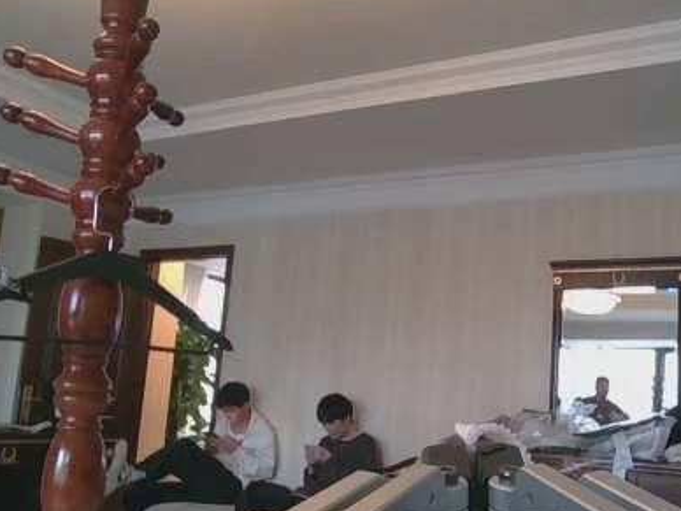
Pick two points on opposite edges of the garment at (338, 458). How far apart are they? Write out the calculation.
Physical span ≈ 42.1 cm
Edge pixels: (307, 470), (376, 445)
Apparent span = √((376 - 307)² + (470 - 445)²) = 73 px
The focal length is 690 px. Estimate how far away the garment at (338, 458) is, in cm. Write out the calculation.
Depth = focal length × physical span / apparent span = 690 × 42.1 / 73 = 397.9 cm
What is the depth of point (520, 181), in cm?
406.7
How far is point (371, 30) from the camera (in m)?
2.967
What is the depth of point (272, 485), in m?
4.328
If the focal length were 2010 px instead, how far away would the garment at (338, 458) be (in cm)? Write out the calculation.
Depth = focal length × physical span / apparent span = 2010 × 42.1 / 73 = 1159.2 cm
